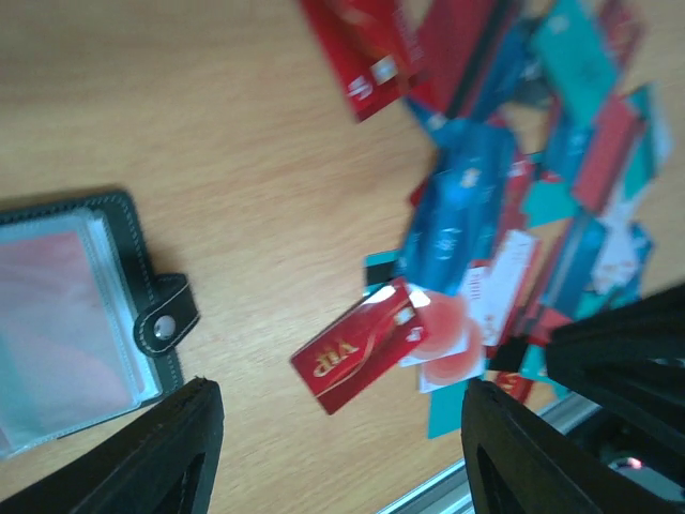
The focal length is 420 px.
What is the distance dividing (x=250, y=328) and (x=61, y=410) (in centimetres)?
9.1

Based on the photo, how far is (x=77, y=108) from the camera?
0.549 feet

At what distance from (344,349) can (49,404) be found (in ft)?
0.488

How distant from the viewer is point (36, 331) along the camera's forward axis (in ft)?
0.557

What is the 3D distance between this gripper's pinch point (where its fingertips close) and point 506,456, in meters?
0.036

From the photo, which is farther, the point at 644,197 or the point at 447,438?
the point at 644,197

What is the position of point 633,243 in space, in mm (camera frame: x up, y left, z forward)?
(9, -269, 379)

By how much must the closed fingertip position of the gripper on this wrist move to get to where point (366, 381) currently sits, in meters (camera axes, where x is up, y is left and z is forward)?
(-0.048, -0.017, 0.174)

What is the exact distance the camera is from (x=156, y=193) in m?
0.188

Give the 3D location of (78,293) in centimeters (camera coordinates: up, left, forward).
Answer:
(-1.7, 10.9, 17.4)

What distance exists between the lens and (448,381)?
301 millimetres

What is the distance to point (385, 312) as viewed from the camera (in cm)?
26.2

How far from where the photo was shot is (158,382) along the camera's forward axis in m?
0.202

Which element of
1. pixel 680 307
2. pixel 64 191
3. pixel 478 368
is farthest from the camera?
pixel 478 368

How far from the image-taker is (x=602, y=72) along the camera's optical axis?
30.3 centimetres

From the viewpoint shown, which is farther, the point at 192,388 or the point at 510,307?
the point at 510,307

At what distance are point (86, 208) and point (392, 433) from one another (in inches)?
9.33

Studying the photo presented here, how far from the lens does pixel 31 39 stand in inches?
6.14

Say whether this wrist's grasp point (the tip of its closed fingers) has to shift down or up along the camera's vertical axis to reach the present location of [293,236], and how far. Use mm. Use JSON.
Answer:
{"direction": "up", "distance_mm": 43}

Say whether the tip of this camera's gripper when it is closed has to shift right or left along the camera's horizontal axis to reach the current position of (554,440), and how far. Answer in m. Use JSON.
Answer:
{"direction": "right", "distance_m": 0.033}

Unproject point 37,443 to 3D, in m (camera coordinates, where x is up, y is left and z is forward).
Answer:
(-0.083, 0.131, 0.181)

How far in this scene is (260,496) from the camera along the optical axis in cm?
25.4

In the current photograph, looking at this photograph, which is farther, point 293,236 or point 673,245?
point 673,245

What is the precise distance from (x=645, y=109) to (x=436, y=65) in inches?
8.73

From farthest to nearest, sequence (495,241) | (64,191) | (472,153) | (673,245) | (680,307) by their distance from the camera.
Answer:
(673,245)
(495,241)
(472,153)
(64,191)
(680,307)

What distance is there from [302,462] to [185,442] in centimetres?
20.7

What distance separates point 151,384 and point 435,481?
0.793ft
